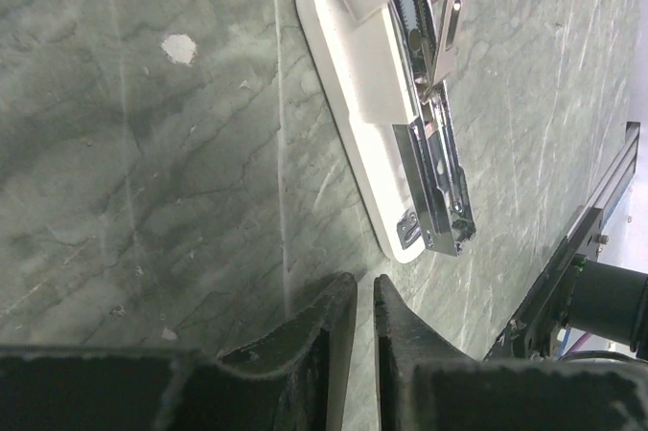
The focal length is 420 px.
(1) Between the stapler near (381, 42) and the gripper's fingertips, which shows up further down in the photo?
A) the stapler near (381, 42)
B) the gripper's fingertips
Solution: B
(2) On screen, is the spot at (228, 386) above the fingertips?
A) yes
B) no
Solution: B
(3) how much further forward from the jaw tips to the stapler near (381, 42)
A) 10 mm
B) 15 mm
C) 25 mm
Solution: C
